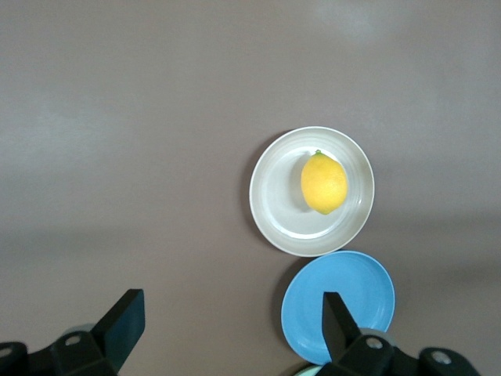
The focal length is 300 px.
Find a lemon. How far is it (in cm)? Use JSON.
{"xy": [324, 182], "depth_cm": 42.0}
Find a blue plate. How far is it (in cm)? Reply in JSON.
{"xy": [350, 273], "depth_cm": 51.1}
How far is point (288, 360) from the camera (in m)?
0.517
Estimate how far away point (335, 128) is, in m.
0.479
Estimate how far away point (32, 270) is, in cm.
42.5
